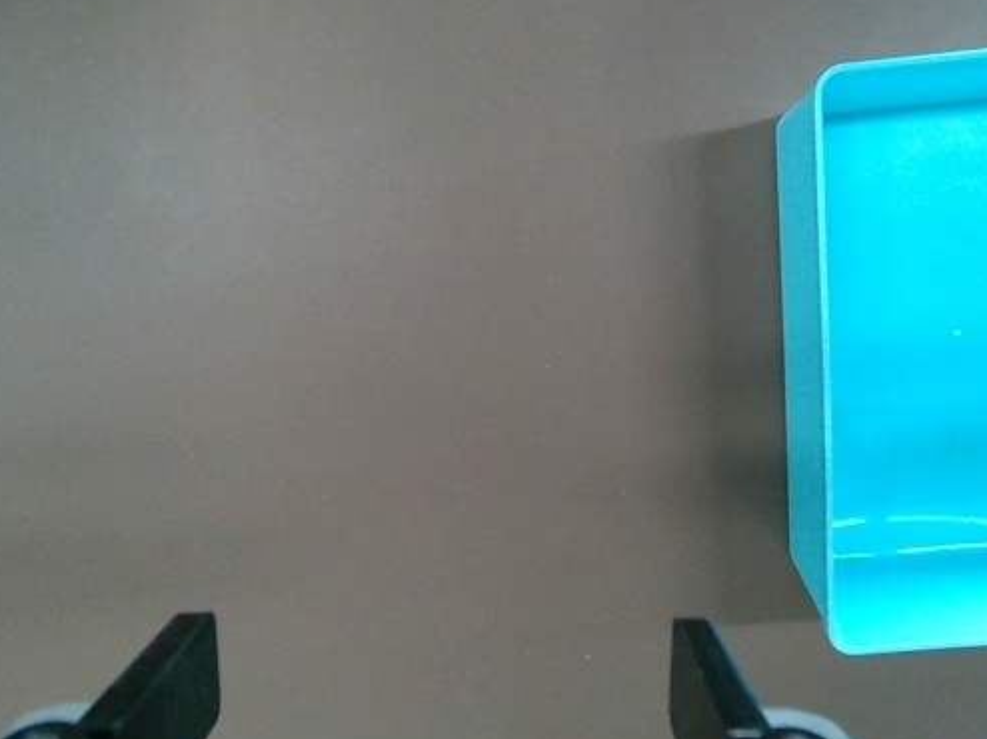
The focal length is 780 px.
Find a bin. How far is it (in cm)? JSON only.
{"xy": [802, 372], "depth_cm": 46.8}
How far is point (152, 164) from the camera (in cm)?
51.0
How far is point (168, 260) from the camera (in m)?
0.52
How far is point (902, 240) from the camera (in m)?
0.49
